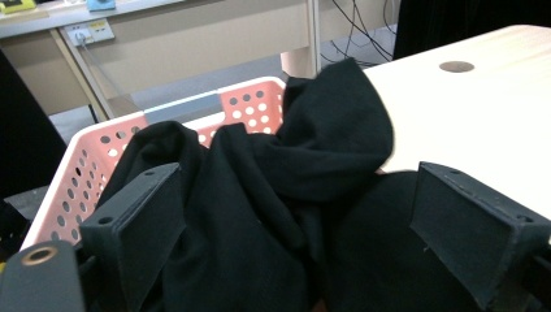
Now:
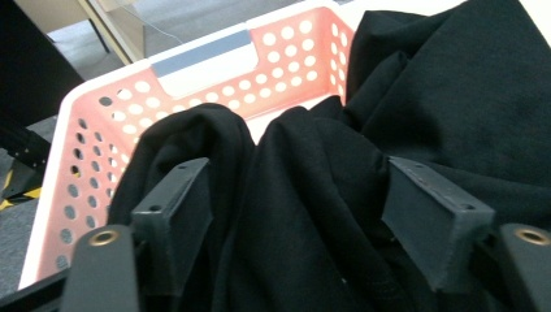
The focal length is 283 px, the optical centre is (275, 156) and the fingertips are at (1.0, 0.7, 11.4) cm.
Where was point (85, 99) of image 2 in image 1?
[89, 136]
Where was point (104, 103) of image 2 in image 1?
[104, 141]
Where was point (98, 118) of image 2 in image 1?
[96, 152]
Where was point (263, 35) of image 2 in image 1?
[229, 98]
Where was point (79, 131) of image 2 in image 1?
[81, 157]
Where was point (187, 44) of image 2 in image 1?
[173, 102]
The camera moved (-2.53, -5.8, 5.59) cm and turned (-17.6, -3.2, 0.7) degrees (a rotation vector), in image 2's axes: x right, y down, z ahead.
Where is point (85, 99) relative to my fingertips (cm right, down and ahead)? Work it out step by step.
Match in image 1: (89, 136)
Lens distortion: small
Corrected for the turn = (89, 136) rotated by (17.6, 3.2, -0.7) degrees = (98, 48)
Parallax in y = 48 - 99 = -51 px
Pixels from centre = 48 - 156 = -108 px
Depth = (focal length * move down - pixels from centre * move ahead) / parallax = (283 * (-5.8) - (-108) * 5.59) / (-51) = (-1641.4 - (-603.72)) / (-51) = -1037.68 / (-51) = 20.3 cm
Right of the camera = (x - centre x) * depth / focal length = (85 - 275) * 20.3 / 283 = -13.6 cm
Down from the camera = (y - centre y) * depth / focal length = (99 - 156) * 20.3 / 283 = -4.1 cm
Offset = (right, down, depth) - fingertips = (-13.6, -4.1, 20.3) - (1.0, 0.7, 11.4) = (-14.6, -4.8, 8.9) cm
Between the fingers? no
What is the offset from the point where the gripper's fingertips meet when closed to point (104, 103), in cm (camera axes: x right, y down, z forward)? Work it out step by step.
Match in image 1: (104, 141)
Lens distortion: small
Corrected for the turn = (104, 141) rotated by (17.6, 3.2, -0.7) degrees = (114, 54)
Parallax in y = 54 - 103 = -49 px
Pixels from centre = 54 - 156 = -102 px
Depth = (focal length * move down - pixels from centre * move ahead) / parallax = (283 * (-5.8) - (-102) * 5.59) / (-49) = (-1641.4 - (-570.18)) / (-49) = -1071.22 / (-49) = 21.9 cm
Right of the camera = (x - centre x) * depth / focal length = (104 - 275) * 21.9 / 283 = -13.2 cm
Down from the camera = (y - centre y) * depth / focal length = (103 - 156) * 21.9 / 283 = -4.1 cm
Offset = (right, down, depth) - fingertips = (-13.2, -4.1, 21.9) - (1.0, 0.7, 11.4) = (-14.2, -4.8, 10.5) cm
Between the fingers? no
